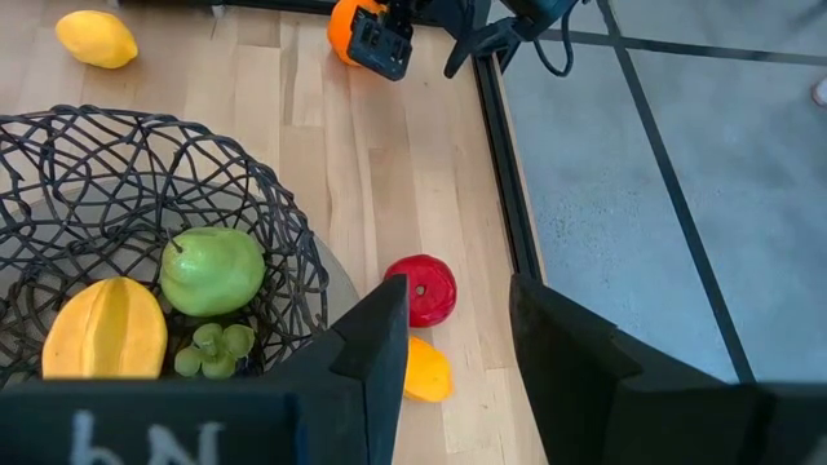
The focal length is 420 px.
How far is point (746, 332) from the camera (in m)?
1.454
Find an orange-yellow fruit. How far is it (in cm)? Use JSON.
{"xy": [107, 335], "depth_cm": 28.3}
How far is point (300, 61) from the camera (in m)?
0.494
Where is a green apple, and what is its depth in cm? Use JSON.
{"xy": [211, 258], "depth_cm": 30.0}
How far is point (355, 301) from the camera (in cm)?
40.4
